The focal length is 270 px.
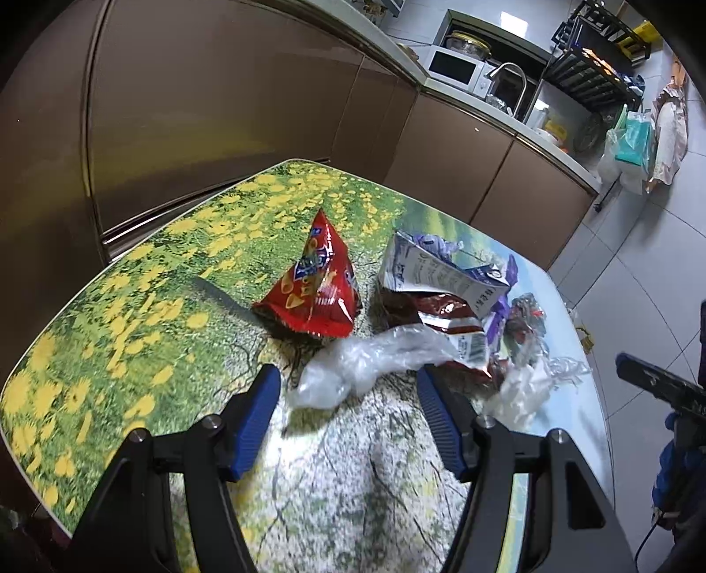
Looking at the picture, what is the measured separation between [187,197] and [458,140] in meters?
1.064

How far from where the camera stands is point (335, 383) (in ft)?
0.459

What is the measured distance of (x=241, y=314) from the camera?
0.611ft

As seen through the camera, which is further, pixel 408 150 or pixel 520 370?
pixel 408 150

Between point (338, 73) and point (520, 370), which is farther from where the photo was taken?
point (338, 73)

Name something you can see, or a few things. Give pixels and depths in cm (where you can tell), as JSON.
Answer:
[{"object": "red snack bag", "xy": [315, 290], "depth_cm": 14.9}, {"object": "crumpled clear plastic bag", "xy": [370, 363]}, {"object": "dark red wrapper", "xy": [437, 314], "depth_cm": 22.0}, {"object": "crushed white-and-blue carton", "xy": [437, 275], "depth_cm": 23.2}, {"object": "landscape-print table", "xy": [132, 309], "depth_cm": 15.4}]

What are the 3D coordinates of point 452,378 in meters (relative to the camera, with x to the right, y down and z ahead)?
(0.082, 0.066, 0.199)

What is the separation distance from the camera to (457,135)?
93.1 cm

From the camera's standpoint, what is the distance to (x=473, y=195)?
3.420ft

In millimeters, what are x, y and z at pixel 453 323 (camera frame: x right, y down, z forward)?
(86, 22, 211)

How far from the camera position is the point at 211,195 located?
0.346m

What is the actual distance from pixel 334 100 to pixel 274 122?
0.641 feet

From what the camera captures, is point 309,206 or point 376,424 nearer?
point 376,424

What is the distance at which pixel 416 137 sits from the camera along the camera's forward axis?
39.95 inches

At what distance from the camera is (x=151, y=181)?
25.1cm

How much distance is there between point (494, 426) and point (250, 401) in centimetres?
8.4

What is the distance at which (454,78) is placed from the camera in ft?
3.673

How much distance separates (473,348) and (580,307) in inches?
43.32
